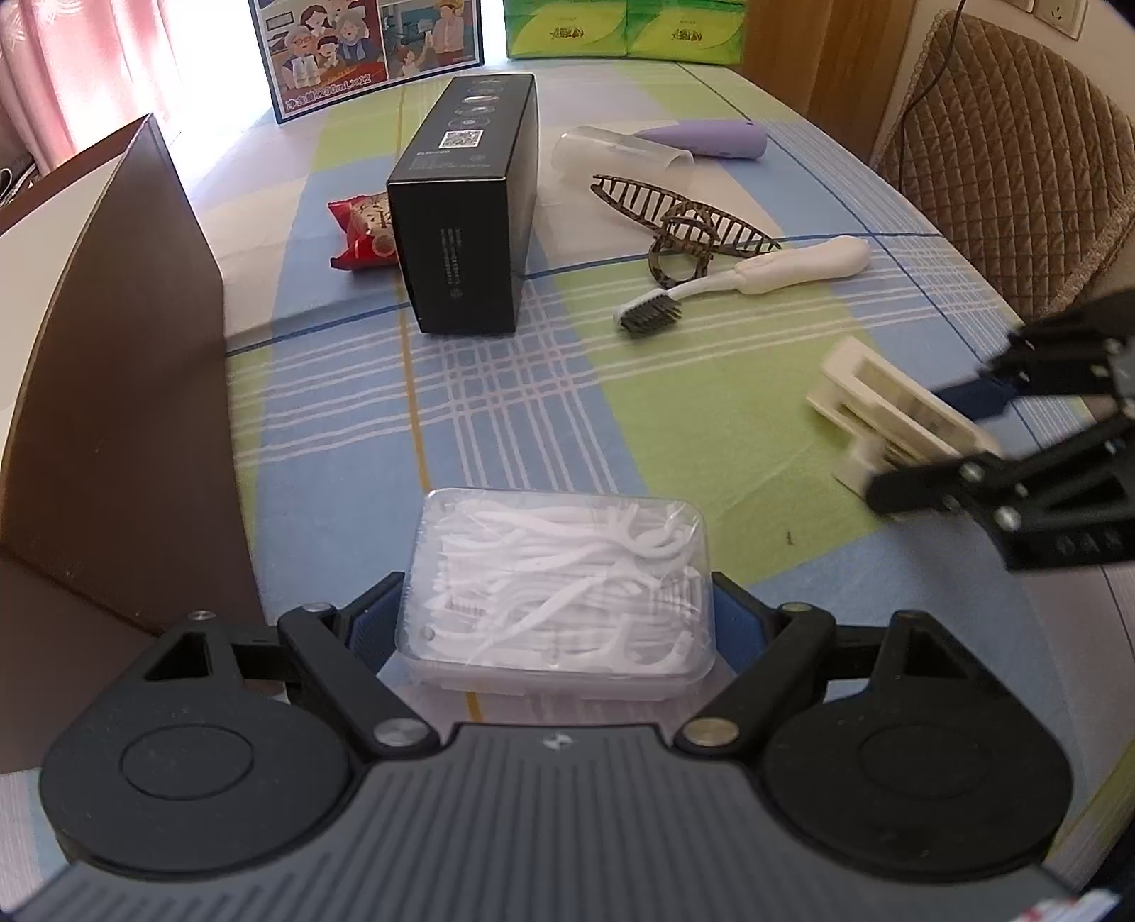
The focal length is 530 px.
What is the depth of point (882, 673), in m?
0.07
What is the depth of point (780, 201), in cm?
30.0
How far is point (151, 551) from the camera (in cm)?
9.8
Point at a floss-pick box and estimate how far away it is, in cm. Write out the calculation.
Pixel: (560, 589)
Edge pixels: (404, 586), (712, 603)
Apparent span = sqrt((712 - 404)^2 + (603 - 586)^2) = 308 px
Physical span: about 8.1 cm
Depth = focal length * physical span / apparent span = 530 * 8.1 / 308 = 13.9 cm
